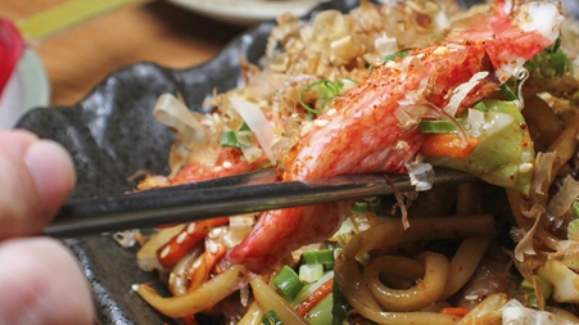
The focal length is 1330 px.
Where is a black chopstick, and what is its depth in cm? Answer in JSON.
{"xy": [226, 198], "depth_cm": 29.0}
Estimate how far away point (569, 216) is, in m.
0.342
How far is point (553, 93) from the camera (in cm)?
36.1
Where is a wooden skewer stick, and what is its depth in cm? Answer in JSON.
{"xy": [108, 1], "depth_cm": 46.9}
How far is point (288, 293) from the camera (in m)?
0.341
